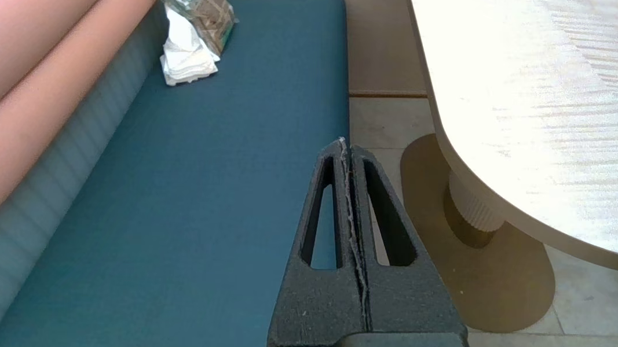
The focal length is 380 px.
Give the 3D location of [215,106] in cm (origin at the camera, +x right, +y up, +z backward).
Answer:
(-23.5, 17.1, -94.7)

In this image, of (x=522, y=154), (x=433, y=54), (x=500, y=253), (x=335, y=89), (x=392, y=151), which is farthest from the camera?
(x=392, y=151)

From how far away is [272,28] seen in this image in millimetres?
1208

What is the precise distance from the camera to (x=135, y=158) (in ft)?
2.749

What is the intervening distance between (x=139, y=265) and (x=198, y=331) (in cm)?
17.0

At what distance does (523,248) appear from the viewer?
1202mm

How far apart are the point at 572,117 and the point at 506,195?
0.143 meters

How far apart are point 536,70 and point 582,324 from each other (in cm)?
95.4

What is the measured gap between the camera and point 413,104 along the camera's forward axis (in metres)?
1.688

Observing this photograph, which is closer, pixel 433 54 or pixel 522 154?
pixel 522 154

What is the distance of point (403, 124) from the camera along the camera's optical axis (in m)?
1.604

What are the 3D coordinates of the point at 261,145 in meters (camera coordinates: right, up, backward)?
(-0.106, 0.064, -0.842)

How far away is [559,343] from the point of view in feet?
3.343

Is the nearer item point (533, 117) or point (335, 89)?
point (533, 117)

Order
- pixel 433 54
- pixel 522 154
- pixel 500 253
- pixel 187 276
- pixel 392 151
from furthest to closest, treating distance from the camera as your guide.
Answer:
pixel 392 151 → pixel 500 253 → pixel 187 276 → pixel 433 54 → pixel 522 154

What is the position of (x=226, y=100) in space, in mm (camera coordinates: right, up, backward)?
(-210, 188, -960)

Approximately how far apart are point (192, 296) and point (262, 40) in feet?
2.697

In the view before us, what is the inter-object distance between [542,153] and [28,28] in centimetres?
76.0

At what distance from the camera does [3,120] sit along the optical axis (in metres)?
0.567

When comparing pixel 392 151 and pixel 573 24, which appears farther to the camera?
pixel 392 151

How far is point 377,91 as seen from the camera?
173.4cm

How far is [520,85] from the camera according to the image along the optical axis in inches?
16.66

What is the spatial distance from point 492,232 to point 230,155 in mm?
827
